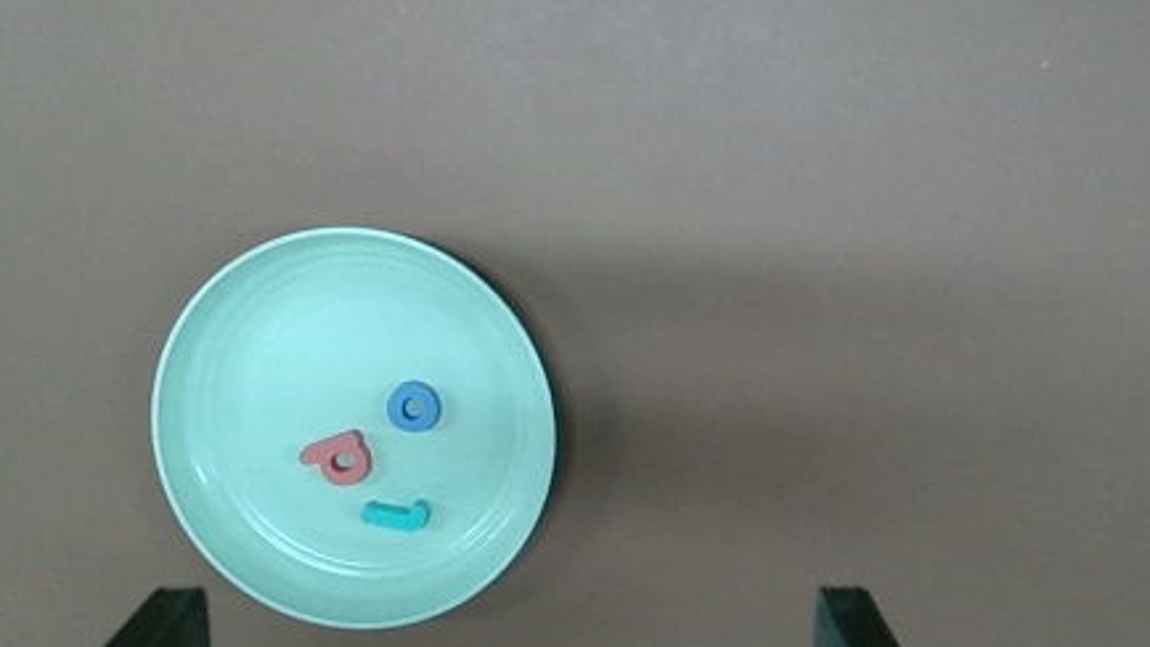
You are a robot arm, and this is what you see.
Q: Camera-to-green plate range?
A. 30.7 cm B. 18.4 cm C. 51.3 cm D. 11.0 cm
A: C
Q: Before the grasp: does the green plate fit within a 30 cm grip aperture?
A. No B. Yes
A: B
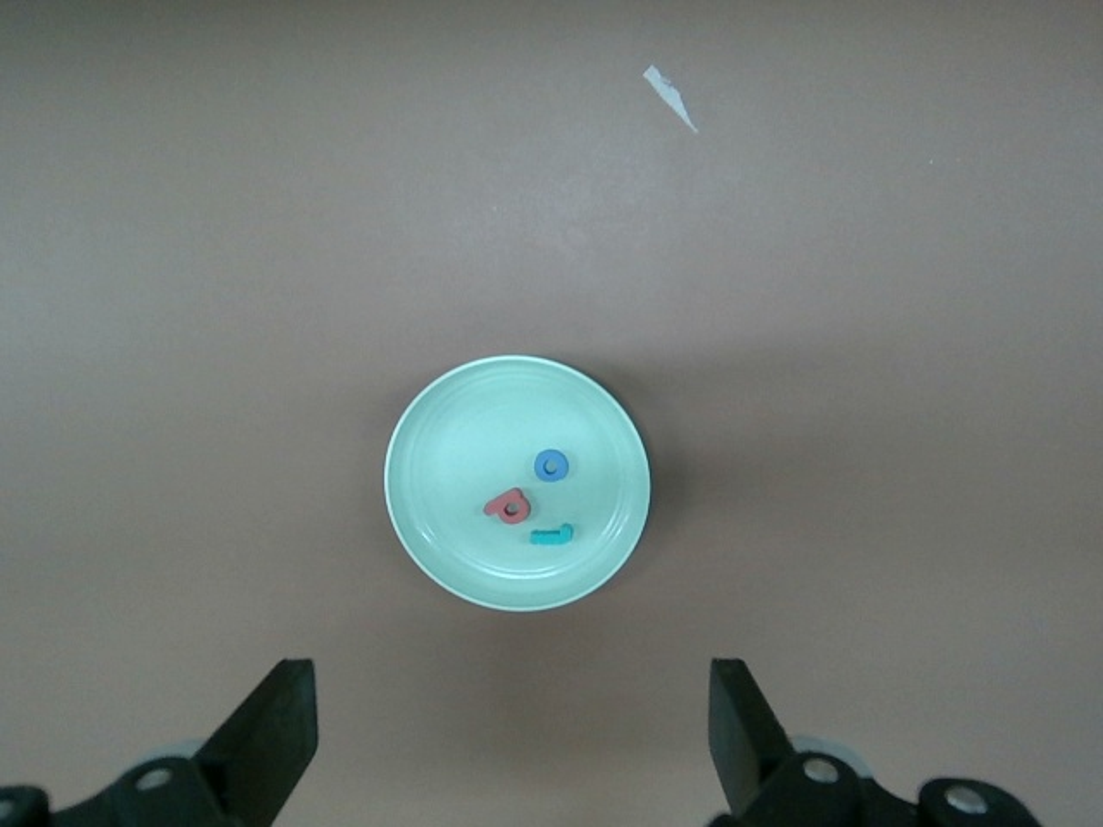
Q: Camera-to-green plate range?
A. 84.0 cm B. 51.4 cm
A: B
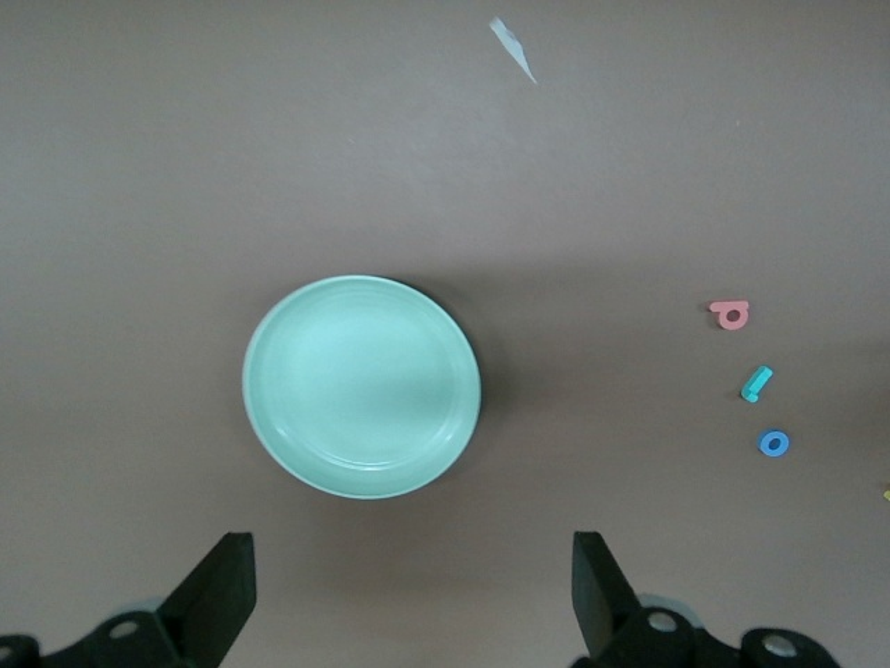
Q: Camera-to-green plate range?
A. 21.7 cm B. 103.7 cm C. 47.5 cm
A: C
